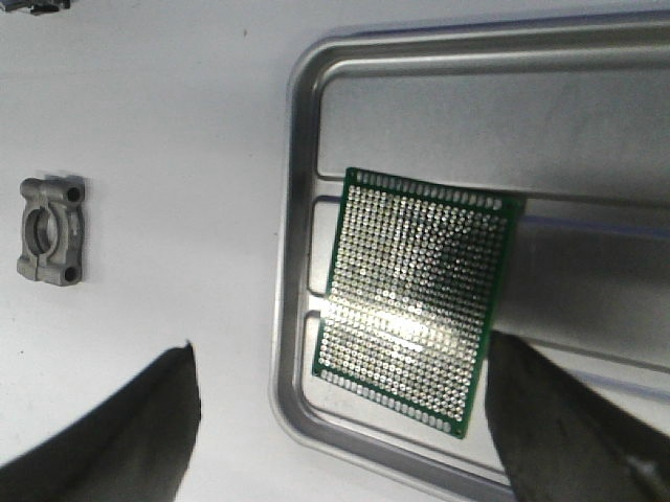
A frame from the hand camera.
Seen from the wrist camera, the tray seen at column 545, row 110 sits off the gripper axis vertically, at 53 mm up.
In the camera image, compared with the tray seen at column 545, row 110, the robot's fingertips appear lower.
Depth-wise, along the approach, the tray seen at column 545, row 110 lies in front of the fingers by 56 mm.
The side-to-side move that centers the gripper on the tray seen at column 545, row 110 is 59 mm right.
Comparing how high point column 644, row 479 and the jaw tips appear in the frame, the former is lower.
